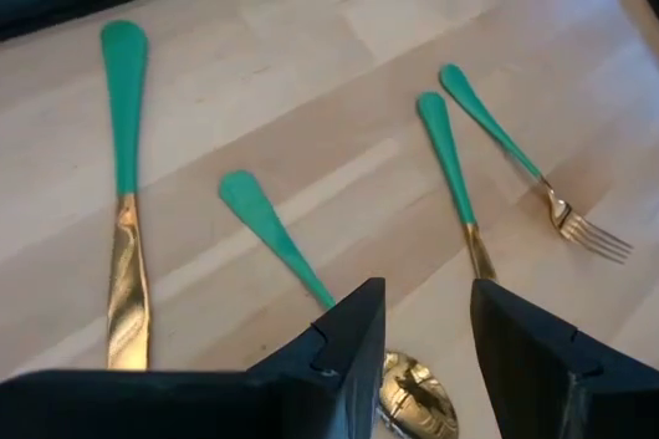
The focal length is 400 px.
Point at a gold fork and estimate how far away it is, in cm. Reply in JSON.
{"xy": [576, 229], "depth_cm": 32.8}
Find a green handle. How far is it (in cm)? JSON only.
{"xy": [122, 32], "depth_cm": 22.4}
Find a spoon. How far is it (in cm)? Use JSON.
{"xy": [415, 409], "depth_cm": 23.3}
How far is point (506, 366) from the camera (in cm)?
7.9
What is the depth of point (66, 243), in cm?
19.9
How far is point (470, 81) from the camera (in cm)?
31.6
